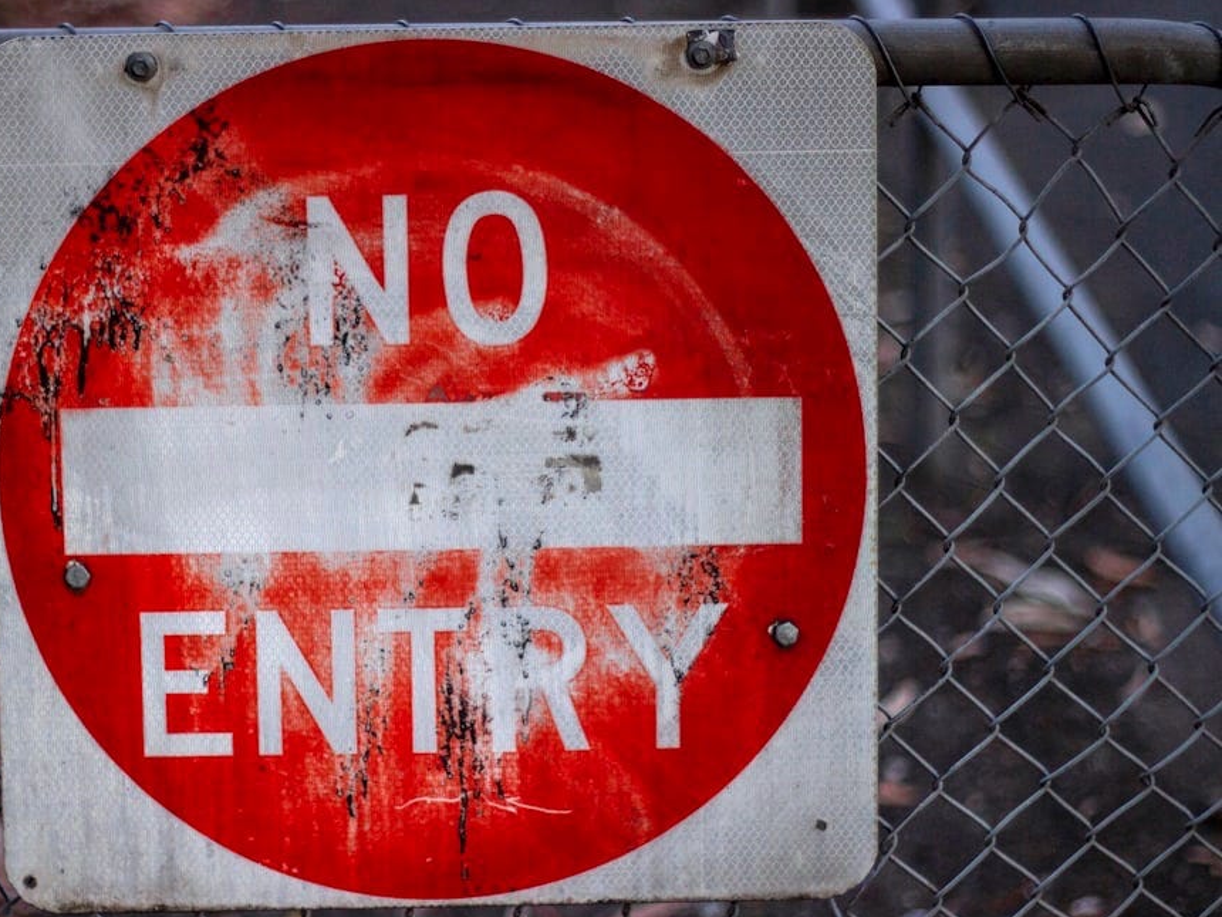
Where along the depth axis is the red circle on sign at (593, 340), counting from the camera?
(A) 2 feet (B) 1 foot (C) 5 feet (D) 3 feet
(C)
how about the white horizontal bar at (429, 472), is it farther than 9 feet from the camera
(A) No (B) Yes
(A)
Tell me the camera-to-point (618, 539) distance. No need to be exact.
5 feet
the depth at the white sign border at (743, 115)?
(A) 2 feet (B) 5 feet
(B)
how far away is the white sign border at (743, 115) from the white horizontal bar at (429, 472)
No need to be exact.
1 foot
